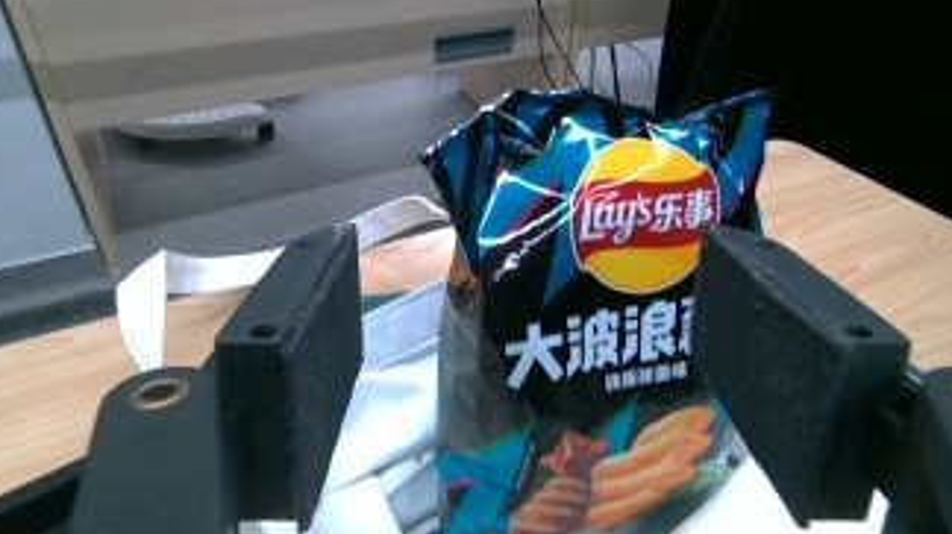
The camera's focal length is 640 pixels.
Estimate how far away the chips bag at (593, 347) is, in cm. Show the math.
Physical size ≈ 17.0 cm
Endpoints: (592, 530), (595, 96)
Apparent size = sqrt((595 - 592)^2 + (530 - 96)^2) = 434 px
Distance from the camera = focal length * physical size / apparent size = 640 * 17.0 / 434 = 25.1 cm
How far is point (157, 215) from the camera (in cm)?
157.6
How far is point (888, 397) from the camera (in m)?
0.068
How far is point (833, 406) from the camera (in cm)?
7.0
